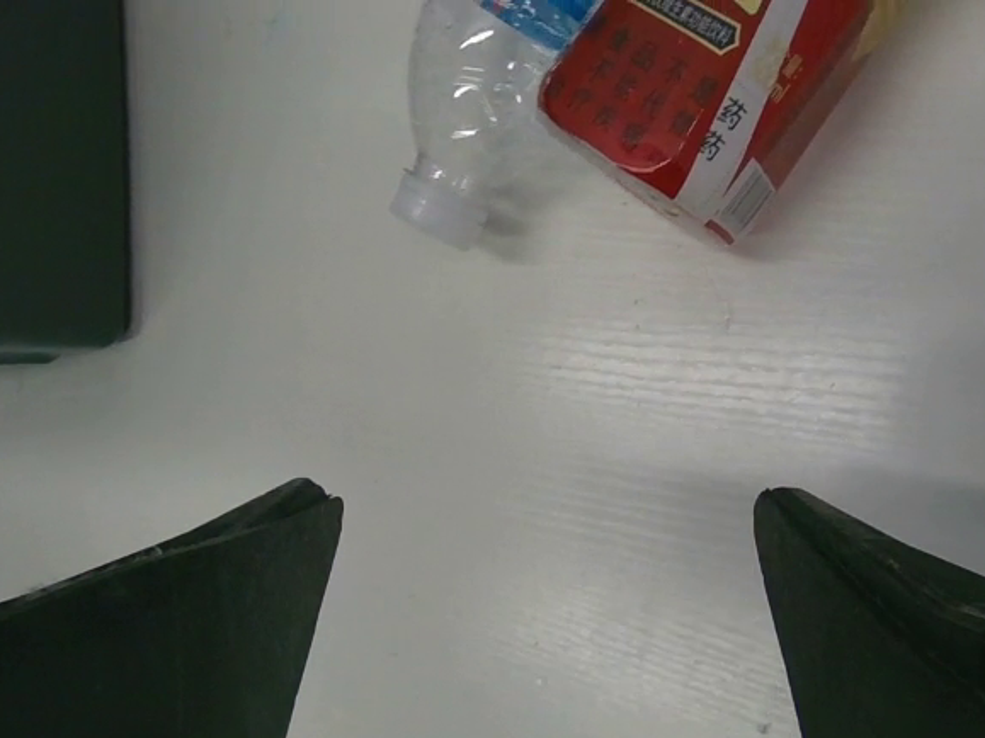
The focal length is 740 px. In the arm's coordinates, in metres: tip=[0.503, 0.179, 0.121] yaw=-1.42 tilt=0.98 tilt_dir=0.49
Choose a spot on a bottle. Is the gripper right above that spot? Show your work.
Bottle: at (489, 43)
Going straight down, the gripper lands at: (690, 467)
Offset right in the picture: about -0.050 m
Offset up in the picture: about 0.134 m
Picture right, in the arm's axes = (cos(yaw), sin(yaw)) = (cos(-1.42), sin(-1.42)) = (0.150, -0.989)
Picture up, in the arm's axes = (-sin(yaw), cos(yaw)) = (0.989, 0.150)
Move = offset right * picture right + offset up * picture up = -0.050 * (0.150, -0.989) + 0.134 * (0.989, 0.150) = (0.125, 0.070) m
Target = tip + move = (0.503, 0.179) + (0.125, 0.070) = (0.628, 0.249) m
Distance to move = sqrt(0.125^2 + 0.070^2) = 0.143 m
Lined up (within 0.02 m)? 0.143 >= 0.02, so no
